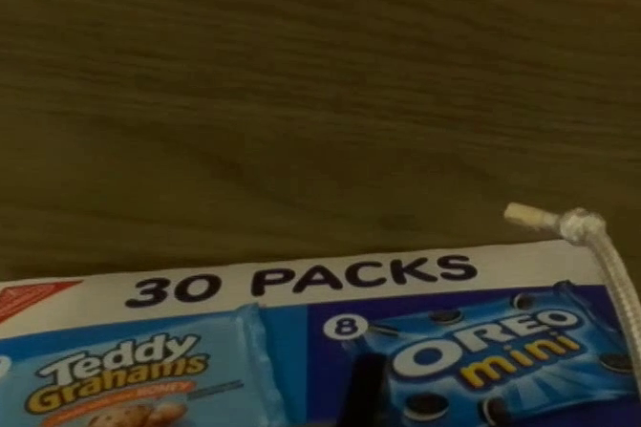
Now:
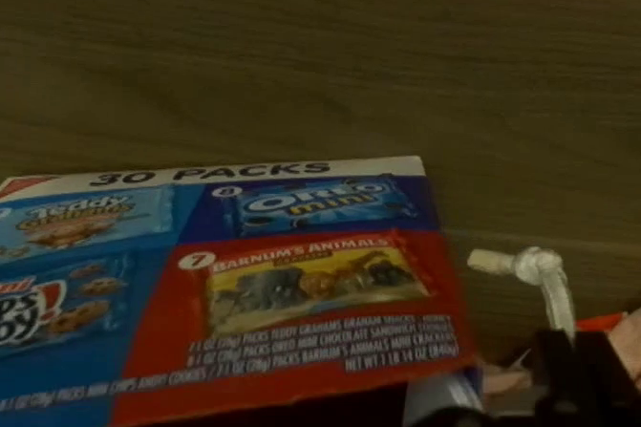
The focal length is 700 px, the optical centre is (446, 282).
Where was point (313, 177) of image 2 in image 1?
[462, 290]
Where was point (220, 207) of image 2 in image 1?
[346, 365]
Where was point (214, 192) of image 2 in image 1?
[326, 327]
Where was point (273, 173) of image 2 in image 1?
[398, 280]
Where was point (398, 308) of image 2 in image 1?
out of view
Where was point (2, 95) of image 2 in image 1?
out of view
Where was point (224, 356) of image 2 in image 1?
out of view
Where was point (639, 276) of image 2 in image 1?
out of view
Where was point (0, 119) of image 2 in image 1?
out of view
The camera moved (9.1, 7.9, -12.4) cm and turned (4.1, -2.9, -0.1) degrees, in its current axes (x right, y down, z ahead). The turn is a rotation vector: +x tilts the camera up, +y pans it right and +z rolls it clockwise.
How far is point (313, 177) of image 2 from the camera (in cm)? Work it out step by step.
In image 1: (462, 290)
Lens distortion: small
With the camera's turn undone = (462, 290) rotated by (-4.1, 2.9, 0.1) degrees = (498, 340)
Parallax in x = 498 - 313 = 185 px
Pixels from centre = 498 - 446 = 52 px
Depth = (focal length · move right - pixels from centre · move ahead) / parallax = (700 · 9.1 - 52 · (-12.4)) / 185 = (6370 - (-644.8)) / 185 = 7014.8 / 185 = 37.9 cm
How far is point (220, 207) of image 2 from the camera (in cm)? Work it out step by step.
In image 1: (346, 365)
Lens distortion: small
With the camera's turn undone = (346, 365) rotated by (-4.1, 2.9, 0.1) degrees = (381, 416)
Parallax in y = 416 - 207 = 209 px
Pixels from centre = 416 - 282 = 134 px
Depth = (focal length · move down - pixels from centre · move ahead) / parallax = (700 · 7.9 - 134 · (-12.4)) / 209 = (5530 - (-1661.6)) / 209 = 7191.6 / 209 = 34.4 cm
